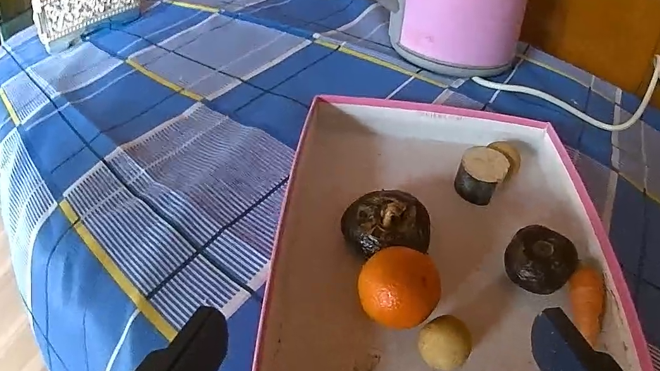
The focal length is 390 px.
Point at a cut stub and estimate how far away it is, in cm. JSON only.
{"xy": [480, 175], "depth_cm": 24.1}
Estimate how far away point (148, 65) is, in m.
0.36
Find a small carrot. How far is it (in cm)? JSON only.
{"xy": [588, 297], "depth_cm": 18.8}
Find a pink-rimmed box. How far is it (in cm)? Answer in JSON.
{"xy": [279, 263], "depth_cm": 18.3}
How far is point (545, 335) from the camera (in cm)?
10.2
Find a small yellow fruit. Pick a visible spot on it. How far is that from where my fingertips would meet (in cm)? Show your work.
Where the fingertips would meet: at (377, 298), depth: about 13.1 cm
Small yellow fruit: at (443, 342), depth: about 15.9 cm
Forward = object depth - fingertip depth = 15.9 - 13.1 = 2.8 cm
Right of the fingertips: about 2.9 cm
Down from the fingertips: about 2.8 cm
Total distance = sqrt(forward^2 + right^2 + down^2) = sqrt(2.8^2 + 2.9^2 + 2.8^2) = 4.9 cm
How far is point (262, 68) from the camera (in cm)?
36.1
